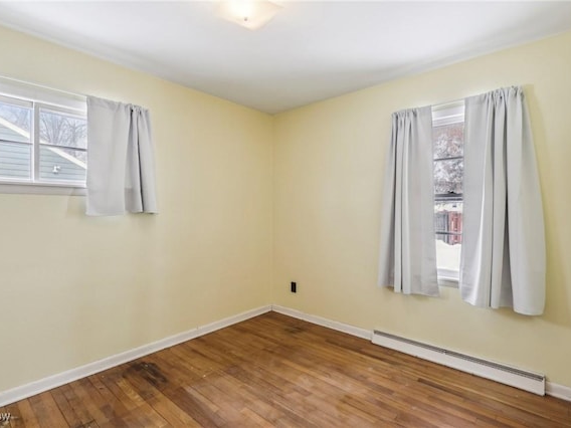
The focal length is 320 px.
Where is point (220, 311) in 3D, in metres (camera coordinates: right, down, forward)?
(-0.71, 1.07, 3.45)

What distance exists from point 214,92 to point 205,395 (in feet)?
9.01

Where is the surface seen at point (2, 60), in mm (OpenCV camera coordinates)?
(-1867, -1011, 2040)

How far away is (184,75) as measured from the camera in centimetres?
285

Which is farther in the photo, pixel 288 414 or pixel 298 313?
pixel 298 313

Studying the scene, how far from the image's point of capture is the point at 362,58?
260cm

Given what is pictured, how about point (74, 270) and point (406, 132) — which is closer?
point (74, 270)

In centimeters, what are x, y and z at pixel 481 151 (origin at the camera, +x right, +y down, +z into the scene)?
(149, -48, 246)

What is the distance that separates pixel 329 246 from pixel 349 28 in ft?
6.87

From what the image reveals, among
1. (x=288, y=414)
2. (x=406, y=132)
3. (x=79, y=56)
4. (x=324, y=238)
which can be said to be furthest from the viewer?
(x=324, y=238)

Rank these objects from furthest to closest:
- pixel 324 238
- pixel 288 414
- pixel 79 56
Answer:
pixel 324 238, pixel 79 56, pixel 288 414

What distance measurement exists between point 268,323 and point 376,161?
212 centimetres

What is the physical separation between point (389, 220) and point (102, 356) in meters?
2.69

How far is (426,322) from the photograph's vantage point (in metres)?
2.84

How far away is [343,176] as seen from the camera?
3363 millimetres

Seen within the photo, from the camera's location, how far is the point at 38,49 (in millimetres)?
2188

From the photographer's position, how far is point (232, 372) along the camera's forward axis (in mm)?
2508

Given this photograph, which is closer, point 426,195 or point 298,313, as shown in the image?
point 426,195

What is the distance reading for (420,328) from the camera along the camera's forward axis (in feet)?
9.42

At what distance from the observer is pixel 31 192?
2.15 metres

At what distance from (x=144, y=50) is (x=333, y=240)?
97.1 inches

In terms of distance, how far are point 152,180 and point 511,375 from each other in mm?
3172

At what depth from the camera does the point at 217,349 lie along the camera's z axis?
2.92 m
